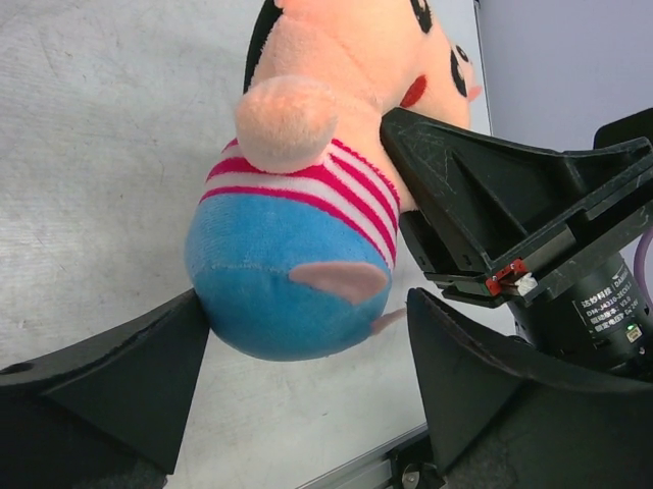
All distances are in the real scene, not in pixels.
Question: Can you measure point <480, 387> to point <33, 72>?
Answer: 336 mm.

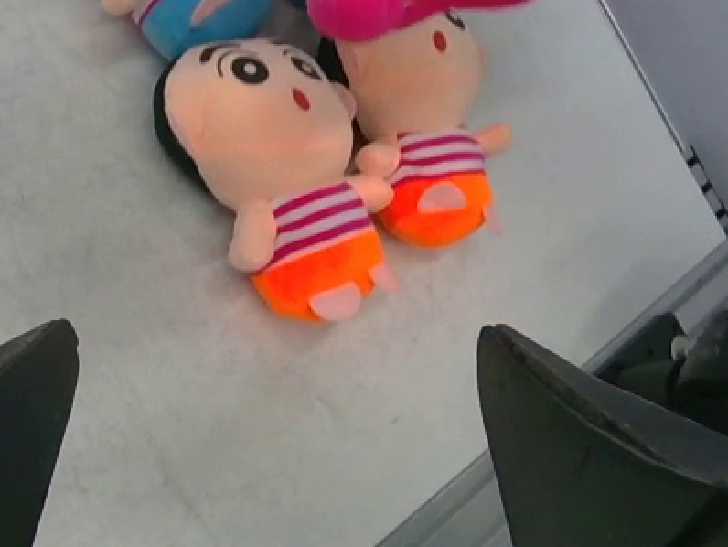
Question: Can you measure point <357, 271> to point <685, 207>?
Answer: 416 mm.

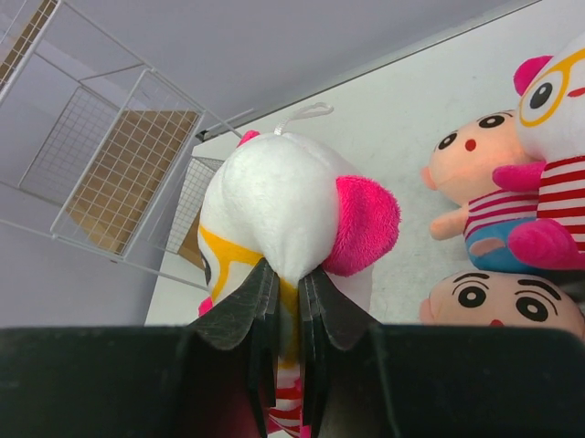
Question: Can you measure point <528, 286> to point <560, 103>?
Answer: 145 mm.

